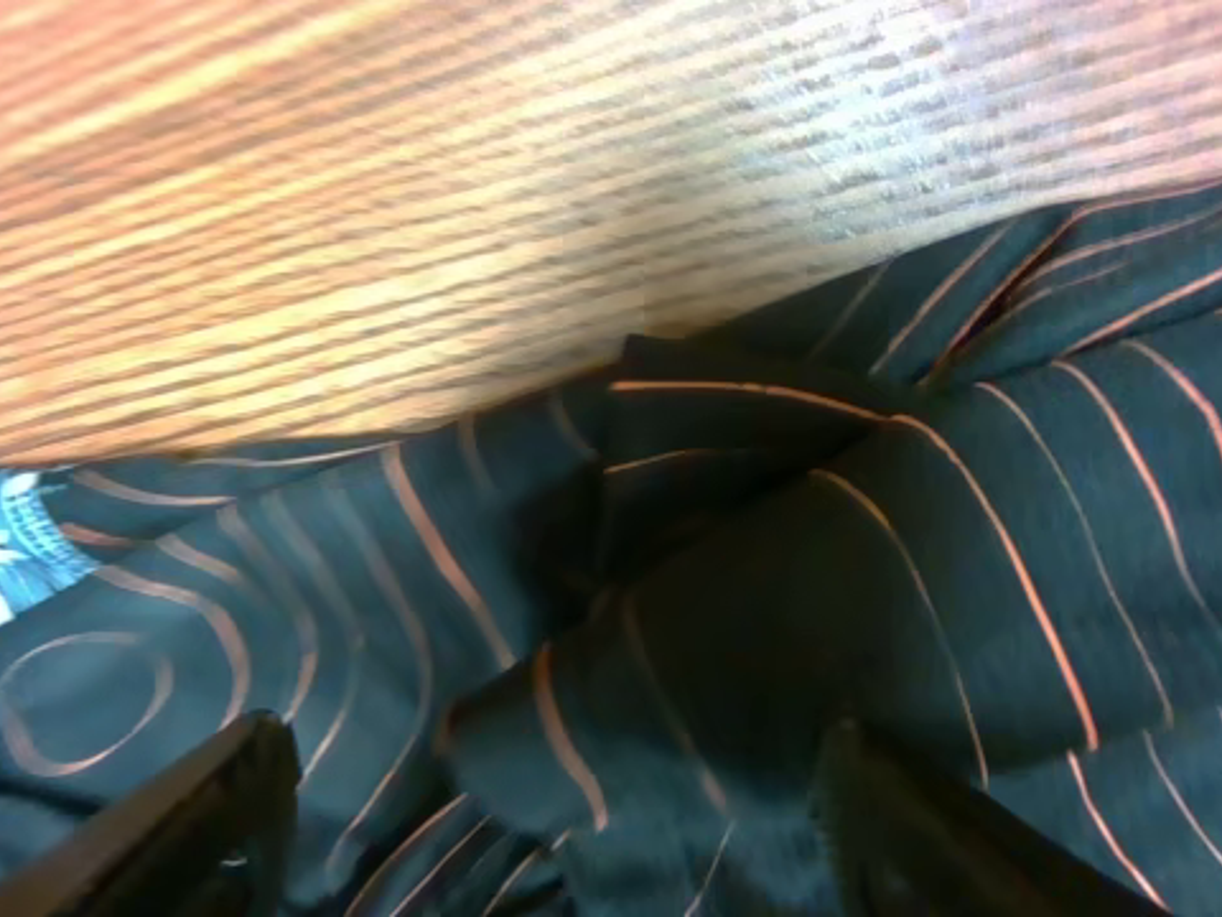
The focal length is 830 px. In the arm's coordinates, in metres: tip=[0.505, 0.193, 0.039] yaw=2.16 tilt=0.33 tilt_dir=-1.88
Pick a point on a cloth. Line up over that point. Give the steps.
Cloth: at (955, 508)
Spot straight below the gripper: (558, 746)
Error right in the picture ≈ 0.045 m
Error up in the picture ≈ 0.029 m
Picture right, in the arm's axes = (cos(yaw), sin(yaw)) = (cos(2.16), sin(2.16)) = (-0.556, 0.831)
Picture up, in the arm's axes = (-sin(yaw), cos(yaw)) = (-0.831, -0.556)
Move = error right × picture right + error up × picture up = 0.045 × (-0.556, 0.831) + 0.029 × (-0.831, -0.556) = (-0.049, 0.021) m
Target = tip + move = (0.505, 0.193) + (-0.049, 0.021) = (0.456, 0.214) m
Length of the move = √((-0.049)² + 0.021²) = 0.053 m
Lined up before moving (within 0.02 m)? 0.053 ≥ 0.02, so no
